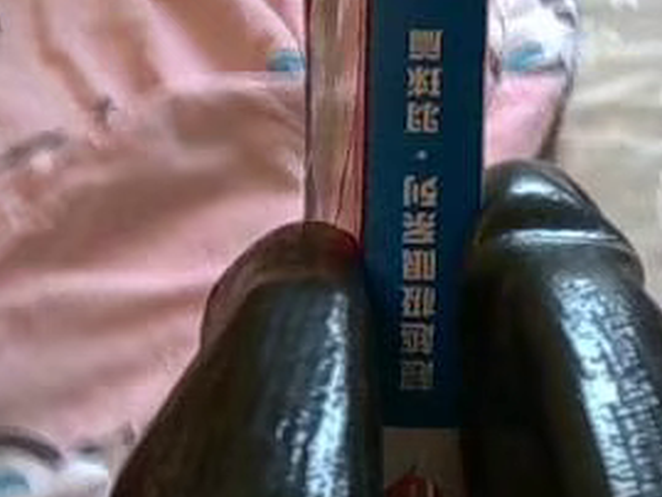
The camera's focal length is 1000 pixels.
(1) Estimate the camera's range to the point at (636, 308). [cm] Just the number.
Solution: 6.9
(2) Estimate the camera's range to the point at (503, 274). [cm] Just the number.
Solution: 7.4
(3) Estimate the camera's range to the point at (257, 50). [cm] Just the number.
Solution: 65.4
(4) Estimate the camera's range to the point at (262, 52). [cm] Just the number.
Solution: 65.0
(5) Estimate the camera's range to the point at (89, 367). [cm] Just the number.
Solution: 45.5
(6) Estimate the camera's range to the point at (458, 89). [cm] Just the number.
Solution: 7.9
